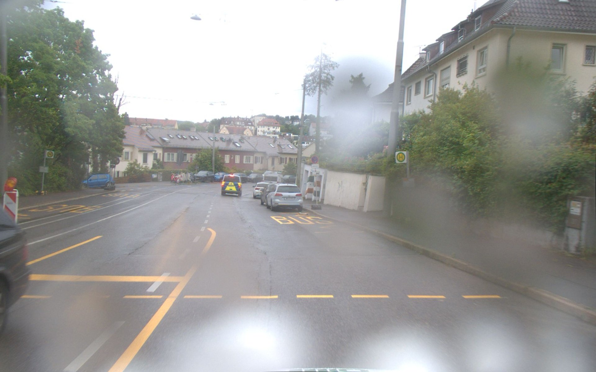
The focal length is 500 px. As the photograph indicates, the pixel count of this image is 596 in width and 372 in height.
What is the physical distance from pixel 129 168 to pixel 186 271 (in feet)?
216

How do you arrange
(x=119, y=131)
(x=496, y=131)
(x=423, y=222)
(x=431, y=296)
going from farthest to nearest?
(x=119, y=131) > (x=423, y=222) > (x=496, y=131) > (x=431, y=296)

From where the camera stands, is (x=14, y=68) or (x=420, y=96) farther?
(x=420, y=96)

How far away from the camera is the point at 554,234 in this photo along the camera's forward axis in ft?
36.0

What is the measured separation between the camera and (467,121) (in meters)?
16.6

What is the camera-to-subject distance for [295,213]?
1029 inches

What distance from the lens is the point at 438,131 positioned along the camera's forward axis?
1723 cm

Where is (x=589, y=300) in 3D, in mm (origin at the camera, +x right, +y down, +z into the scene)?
(3568, 1398, 6247)

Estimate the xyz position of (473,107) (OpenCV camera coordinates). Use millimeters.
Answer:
(5967, -2506, 17495)

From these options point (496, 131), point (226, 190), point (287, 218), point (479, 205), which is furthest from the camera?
point (226, 190)

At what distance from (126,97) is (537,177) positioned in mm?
52853

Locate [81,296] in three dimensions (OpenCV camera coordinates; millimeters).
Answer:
(-3101, 1517, 7015)

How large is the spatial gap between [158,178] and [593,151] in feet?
199

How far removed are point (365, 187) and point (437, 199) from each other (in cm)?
1014

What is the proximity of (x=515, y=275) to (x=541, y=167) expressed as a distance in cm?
412

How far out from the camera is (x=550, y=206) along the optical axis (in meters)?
11.1

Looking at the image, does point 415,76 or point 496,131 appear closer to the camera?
point 496,131

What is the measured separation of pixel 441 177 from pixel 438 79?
20.2 meters

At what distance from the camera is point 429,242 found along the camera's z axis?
1219 centimetres

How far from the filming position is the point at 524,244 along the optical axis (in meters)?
11.7

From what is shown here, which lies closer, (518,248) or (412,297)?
(412,297)

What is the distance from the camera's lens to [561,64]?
81.0 ft

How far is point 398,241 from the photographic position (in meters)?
13.3
